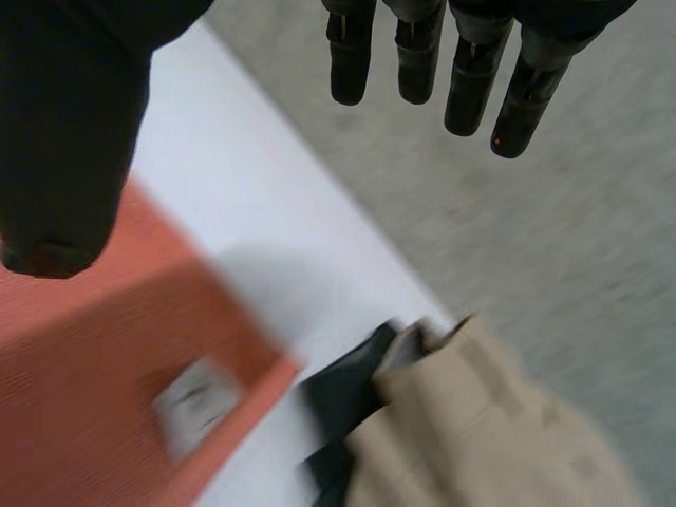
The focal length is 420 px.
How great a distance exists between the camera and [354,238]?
58.5 centimetres

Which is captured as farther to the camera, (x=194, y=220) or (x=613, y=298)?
(x=613, y=298)

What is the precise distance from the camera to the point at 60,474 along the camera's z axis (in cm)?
17.1

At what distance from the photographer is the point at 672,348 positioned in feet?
1.791

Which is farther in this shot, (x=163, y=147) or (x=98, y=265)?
(x=163, y=147)

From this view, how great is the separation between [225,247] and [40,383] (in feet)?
0.577

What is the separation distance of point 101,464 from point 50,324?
0.072m

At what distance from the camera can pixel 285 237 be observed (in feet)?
1.423

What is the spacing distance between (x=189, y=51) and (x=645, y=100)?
56.9cm

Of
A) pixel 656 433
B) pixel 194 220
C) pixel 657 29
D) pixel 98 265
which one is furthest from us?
pixel 656 433

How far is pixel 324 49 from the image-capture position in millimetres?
586

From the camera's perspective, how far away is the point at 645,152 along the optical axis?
49.9cm

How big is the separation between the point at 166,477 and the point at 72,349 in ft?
0.256

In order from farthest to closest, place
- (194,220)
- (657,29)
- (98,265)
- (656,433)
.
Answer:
1. (656,433)
2. (657,29)
3. (194,220)
4. (98,265)

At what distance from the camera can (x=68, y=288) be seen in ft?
0.724

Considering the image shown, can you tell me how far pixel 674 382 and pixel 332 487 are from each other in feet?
1.830

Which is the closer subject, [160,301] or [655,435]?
[160,301]

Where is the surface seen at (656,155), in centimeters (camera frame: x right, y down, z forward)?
(38.8, -11.4, 49.7)

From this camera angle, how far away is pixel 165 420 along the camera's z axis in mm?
216

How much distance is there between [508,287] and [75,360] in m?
0.542

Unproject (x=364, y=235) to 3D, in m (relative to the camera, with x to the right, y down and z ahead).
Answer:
(0.046, -0.023, 0.628)

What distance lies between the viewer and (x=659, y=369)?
1.830 ft

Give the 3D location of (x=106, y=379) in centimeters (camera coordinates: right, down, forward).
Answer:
(-11.5, 6.5, 20.7)
